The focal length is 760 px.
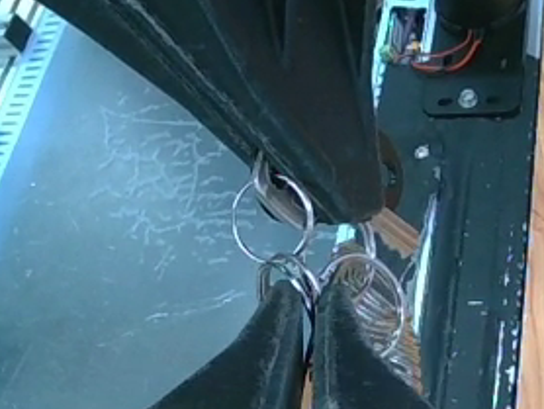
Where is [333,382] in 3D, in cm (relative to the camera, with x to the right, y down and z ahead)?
(0.8, 2.2, 9.4)

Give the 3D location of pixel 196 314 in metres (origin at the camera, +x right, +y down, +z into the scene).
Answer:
(-0.052, 0.078, 0.549)

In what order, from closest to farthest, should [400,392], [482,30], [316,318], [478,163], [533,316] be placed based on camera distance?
[400,392], [316,318], [533,316], [478,163], [482,30]

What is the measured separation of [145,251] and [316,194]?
461 millimetres

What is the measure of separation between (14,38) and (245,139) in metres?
0.697

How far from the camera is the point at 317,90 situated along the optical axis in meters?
0.145

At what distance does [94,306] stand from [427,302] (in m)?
0.258

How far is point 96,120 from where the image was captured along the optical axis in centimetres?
69.4

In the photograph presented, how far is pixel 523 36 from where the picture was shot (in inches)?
21.29

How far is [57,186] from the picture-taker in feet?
2.211

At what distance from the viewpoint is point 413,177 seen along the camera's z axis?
0.529m

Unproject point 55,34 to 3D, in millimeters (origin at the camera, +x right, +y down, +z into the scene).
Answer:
(-214, -170, 783)

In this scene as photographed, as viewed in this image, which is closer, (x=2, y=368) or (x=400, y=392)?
(x=400, y=392)

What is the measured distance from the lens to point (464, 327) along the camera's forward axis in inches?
18.30

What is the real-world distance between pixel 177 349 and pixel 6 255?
0.663 feet

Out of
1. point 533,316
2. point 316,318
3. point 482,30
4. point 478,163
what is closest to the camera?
point 316,318

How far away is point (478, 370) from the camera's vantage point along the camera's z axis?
0.449 m

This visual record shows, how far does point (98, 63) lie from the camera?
73.1cm

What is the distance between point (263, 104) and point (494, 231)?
1.255 ft

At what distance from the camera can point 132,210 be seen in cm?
62.3

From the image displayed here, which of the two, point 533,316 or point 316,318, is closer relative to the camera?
point 316,318

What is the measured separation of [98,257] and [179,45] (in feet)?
1.644
